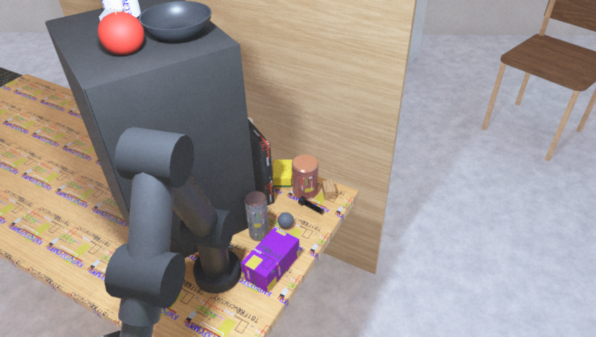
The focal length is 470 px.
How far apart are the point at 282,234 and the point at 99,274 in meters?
0.456

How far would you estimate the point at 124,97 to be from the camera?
848 millimetres

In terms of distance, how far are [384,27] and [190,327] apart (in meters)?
0.918

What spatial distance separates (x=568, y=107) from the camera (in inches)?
90.05

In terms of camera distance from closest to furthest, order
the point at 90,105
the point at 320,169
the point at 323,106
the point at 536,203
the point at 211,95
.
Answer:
the point at 90,105
the point at 211,95
the point at 323,106
the point at 320,169
the point at 536,203

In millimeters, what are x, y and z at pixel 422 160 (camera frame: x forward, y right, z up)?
(2525, 673, 44)

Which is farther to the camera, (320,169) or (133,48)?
(320,169)

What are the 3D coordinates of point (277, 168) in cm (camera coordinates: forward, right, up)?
(136.9, -6.1, -0.1)

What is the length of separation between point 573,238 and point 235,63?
6.122ft

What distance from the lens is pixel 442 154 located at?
2563mm

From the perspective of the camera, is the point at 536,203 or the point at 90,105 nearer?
the point at 90,105

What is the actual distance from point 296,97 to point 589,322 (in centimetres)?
140.2

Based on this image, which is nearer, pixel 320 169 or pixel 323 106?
pixel 323 106

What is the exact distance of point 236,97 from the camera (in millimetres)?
984

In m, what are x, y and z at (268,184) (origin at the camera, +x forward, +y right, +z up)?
(1.255, -0.080, -0.042)

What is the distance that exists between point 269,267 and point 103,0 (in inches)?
26.66

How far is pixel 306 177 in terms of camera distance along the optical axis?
126.1 centimetres

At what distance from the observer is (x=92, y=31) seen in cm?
97.4

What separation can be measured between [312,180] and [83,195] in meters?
0.663

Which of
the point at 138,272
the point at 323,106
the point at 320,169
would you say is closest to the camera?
the point at 138,272

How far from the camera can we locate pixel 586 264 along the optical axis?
1.990 meters

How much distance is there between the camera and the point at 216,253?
1035 mm

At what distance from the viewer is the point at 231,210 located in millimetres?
1169
